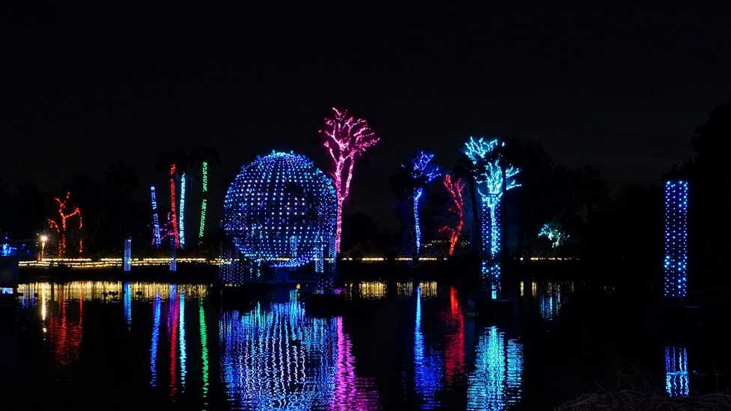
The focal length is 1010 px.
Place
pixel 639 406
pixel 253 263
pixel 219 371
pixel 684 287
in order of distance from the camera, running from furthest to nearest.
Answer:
pixel 253 263 → pixel 684 287 → pixel 219 371 → pixel 639 406

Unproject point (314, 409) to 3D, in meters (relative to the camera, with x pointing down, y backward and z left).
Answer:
(2.52, -12.58, 0.63)

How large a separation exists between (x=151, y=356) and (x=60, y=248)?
57.3 meters

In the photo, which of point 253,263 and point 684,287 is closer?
point 684,287

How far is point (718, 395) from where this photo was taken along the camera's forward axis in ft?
21.8

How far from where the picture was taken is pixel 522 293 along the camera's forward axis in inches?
1529

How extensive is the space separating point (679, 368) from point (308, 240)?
23182mm

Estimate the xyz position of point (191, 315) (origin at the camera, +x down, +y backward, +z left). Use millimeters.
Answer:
(2967, -27325, 4668)

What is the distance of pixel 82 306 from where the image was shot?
99.5 ft

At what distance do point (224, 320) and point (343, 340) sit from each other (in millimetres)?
5918

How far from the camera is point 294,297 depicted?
35360mm

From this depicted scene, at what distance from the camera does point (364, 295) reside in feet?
122

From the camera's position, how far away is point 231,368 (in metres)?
16.3

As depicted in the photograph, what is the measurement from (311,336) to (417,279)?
31671 millimetres

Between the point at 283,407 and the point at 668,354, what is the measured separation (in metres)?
8.37

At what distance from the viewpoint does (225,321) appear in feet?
83.0

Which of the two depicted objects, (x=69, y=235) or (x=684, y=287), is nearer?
(x=684, y=287)

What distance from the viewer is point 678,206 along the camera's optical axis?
2303 centimetres

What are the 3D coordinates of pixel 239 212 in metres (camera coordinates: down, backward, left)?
(0.28, -37.98, 4.71)

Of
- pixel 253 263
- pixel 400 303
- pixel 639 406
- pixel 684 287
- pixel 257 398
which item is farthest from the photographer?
pixel 253 263

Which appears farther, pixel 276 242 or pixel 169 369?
pixel 276 242

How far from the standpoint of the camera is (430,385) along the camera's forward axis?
14.5m

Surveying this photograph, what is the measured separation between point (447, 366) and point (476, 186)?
33.4 m
